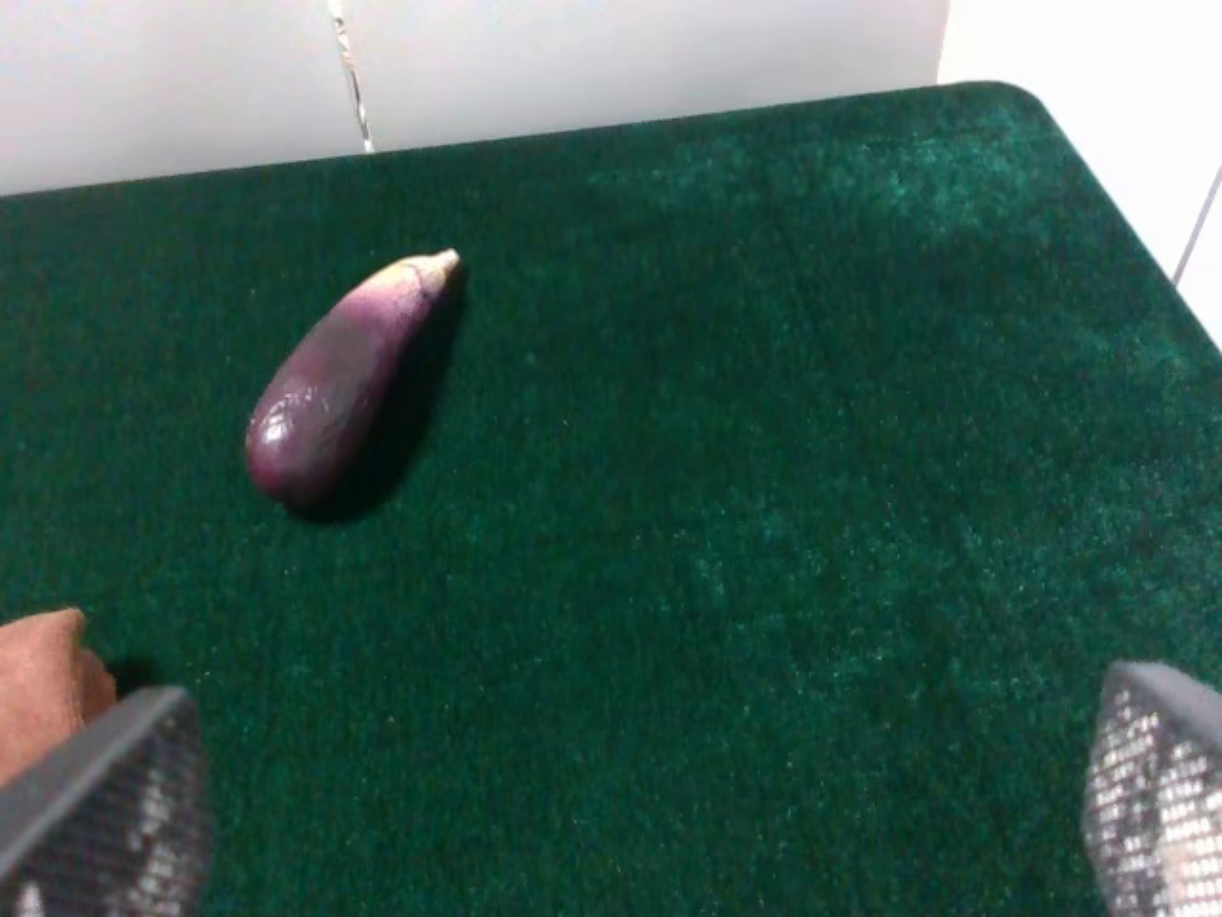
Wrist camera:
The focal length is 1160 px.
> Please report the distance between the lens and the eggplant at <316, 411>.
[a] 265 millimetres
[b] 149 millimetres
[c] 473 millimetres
[c] 473 millimetres
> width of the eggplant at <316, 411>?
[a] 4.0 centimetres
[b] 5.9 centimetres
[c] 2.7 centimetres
[a] 4.0 centimetres
